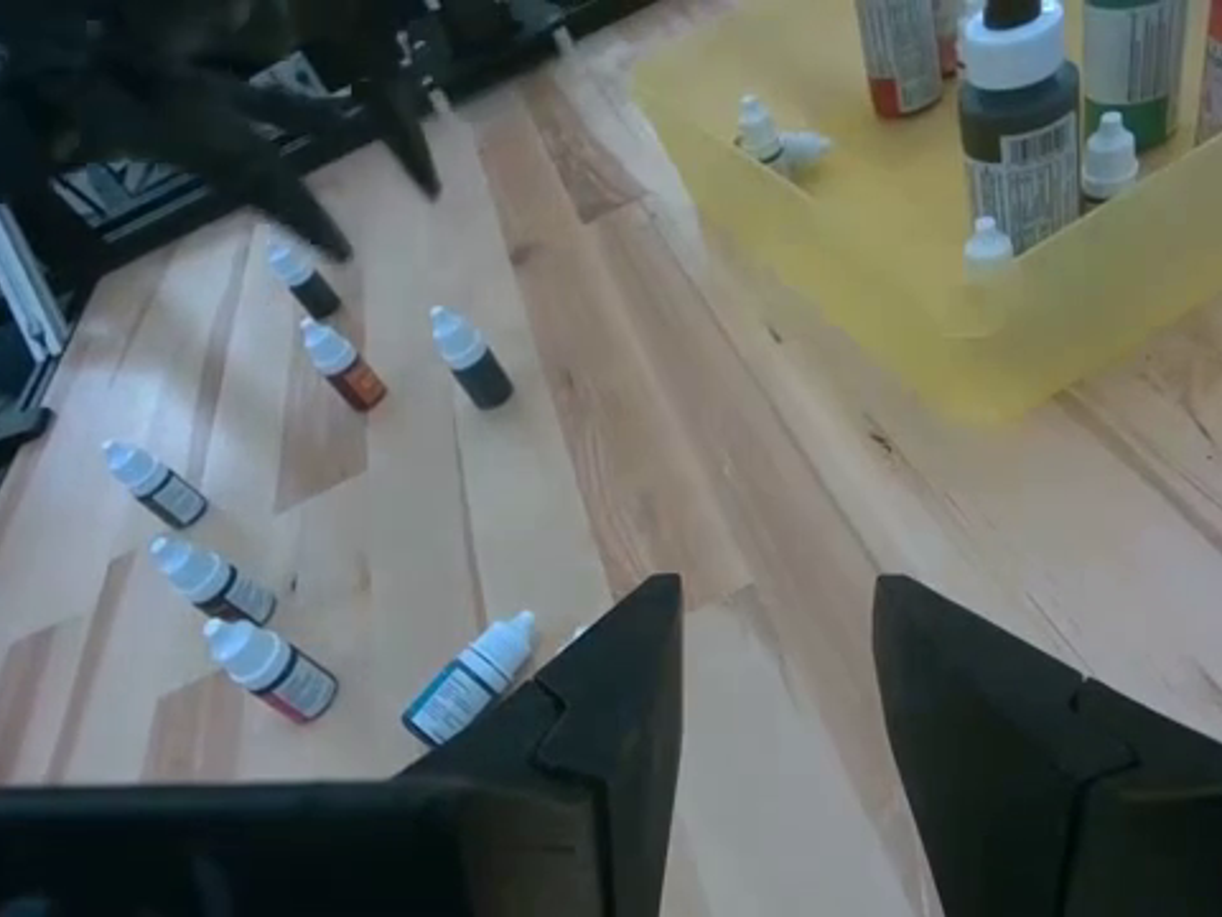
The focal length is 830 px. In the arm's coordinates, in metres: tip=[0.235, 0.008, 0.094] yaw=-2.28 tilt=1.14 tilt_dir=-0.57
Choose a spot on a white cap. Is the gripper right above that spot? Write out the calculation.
White cap: pixel (456, 334)
Where the gripper would land: (894, 871)
Gap right in the picture ≈ -0.140 m
Gap up in the picture ≈ 0.208 m
Picture right, in the arm's axes = (cos(yaw), sin(yaw)) = (cos(-2.28), sin(-2.28)) = (-0.651, -0.759)
Picture up, in the arm's axes = (-sin(yaw), cos(yaw)) = (0.759, -0.651)
Move = gap right × picture right + gap up × picture up = -0.140 × (-0.651, -0.759) + 0.208 × (0.759, -0.651) = (0.249, -0.029) m
Target = tip + move = (0.235, 0.008) + (0.249, -0.029) = (0.484, -0.021) m
Distance to move = √(0.249² + (-0.029)²) = 0.251 m
Lined up (within 0.02 m)? 0.251 ≥ 0.02, so no
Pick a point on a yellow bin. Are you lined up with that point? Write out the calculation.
Yellow bin: pixel (1118, 258)
Where the gripper would land: (894, 871)
Gap right in the picture ≈ 0.091 m
Gap up in the picture ≈ 0.141 m
Picture right, in the arm's axes = (cos(yaw), sin(yaw)) = (cos(-2.28), sin(-2.28)) = (-0.651, -0.759)
Picture up, in the arm's axes = (-sin(yaw), cos(yaw)) = (0.759, -0.651)
Move = gap right × picture right + gap up × picture up = 0.091 × (-0.651, -0.759) + 0.141 × (0.759, -0.651) = (0.048, -0.161) m
Target = tip + move = (0.235, 0.008) + (0.048, -0.161) = (0.283, -0.153) m
Distance to move = √(0.048² + (-0.161)²) = 0.168 m
Lined up (within 0.02 m)? 0.168 ≥ 0.02, so no
